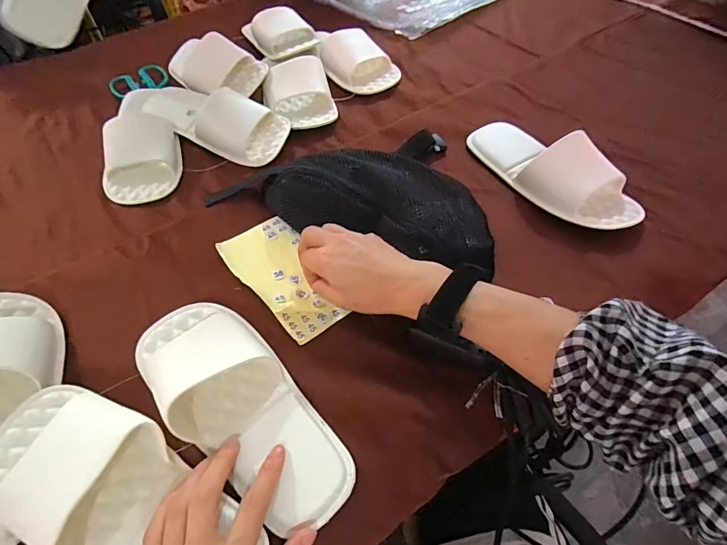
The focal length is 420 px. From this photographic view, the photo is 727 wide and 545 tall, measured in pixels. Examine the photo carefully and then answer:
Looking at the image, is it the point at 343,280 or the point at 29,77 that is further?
the point at 29,77

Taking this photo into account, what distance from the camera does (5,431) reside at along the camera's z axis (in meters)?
0.33

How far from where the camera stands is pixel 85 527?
0.30 meters

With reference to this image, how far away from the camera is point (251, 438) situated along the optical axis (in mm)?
338

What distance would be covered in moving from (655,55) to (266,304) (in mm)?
774

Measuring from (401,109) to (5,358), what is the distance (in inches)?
22.32

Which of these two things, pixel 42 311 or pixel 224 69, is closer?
pixel 42 311

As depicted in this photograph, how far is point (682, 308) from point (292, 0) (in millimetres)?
904

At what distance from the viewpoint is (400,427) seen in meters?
0.35

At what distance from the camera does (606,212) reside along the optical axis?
0.47 meters

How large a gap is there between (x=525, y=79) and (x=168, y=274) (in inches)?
24.69

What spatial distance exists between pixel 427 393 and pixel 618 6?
86.0 cm

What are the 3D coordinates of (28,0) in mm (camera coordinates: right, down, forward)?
(-455, -369, 565)

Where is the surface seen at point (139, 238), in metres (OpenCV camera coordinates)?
(-0.267, -0.040, 0.496)

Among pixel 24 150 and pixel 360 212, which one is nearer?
pixel 360 212

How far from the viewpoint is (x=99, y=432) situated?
34.1 centimetres

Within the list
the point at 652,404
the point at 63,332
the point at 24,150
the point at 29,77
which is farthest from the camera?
the point at 29,77

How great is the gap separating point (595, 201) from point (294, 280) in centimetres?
36.3

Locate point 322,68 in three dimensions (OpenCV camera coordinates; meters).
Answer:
(-0.064, -0.317, 0.646)

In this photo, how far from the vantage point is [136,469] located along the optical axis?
32.7cm

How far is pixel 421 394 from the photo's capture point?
364 millimetres

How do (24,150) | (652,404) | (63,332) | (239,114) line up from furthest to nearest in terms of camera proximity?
(24,150)
(239,114)
(63,332)
(652,404)

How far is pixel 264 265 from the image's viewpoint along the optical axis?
46.2 cm
